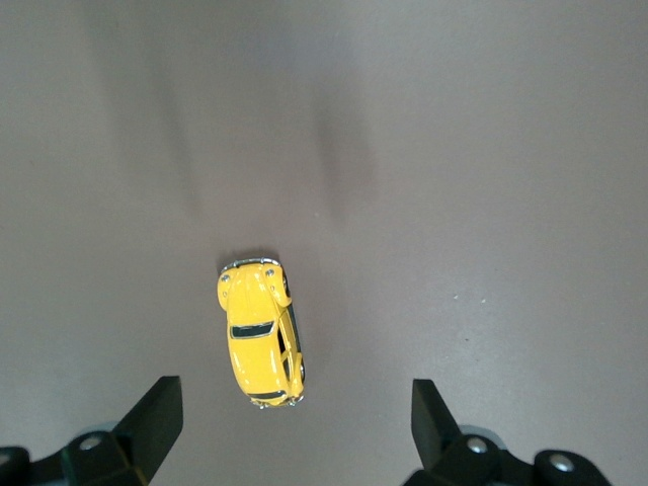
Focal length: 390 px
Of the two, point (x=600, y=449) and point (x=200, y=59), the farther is point (x=600, y=449).
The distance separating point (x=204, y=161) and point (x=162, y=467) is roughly 25.9 centimeters.
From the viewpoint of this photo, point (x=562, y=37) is 22.8 centimeters away.
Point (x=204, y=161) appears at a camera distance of 26.3 centimeters.
